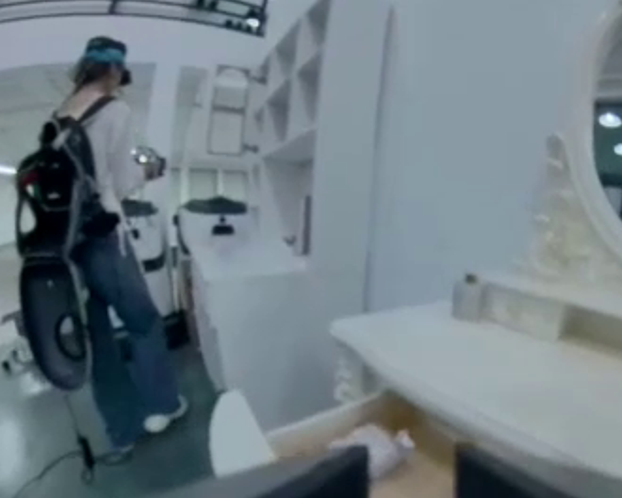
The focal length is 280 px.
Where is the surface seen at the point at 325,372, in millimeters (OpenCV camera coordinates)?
(39, 498, 1103)

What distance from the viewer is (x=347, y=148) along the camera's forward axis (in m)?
1.03

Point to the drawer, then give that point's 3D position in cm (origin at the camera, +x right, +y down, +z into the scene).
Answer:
(392, 497), at (7.9, 29.9, 25.5)

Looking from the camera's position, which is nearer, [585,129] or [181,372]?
[585,129]

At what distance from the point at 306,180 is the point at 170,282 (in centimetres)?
134.7

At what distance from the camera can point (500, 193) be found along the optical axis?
58.8cm

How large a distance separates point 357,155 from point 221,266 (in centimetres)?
63.9

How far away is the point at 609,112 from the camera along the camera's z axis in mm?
355

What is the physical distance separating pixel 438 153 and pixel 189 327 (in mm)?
2031

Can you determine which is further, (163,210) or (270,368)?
(163,210)

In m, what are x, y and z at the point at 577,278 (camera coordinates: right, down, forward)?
(0.507, 0.035, 0.391)

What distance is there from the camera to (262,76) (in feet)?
5.51

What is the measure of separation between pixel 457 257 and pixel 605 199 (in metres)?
0.41

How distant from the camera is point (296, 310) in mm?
1028

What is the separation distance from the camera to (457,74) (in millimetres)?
722

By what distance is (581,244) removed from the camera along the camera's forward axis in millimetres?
389

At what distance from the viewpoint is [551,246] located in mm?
444

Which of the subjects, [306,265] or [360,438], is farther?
[306,265]
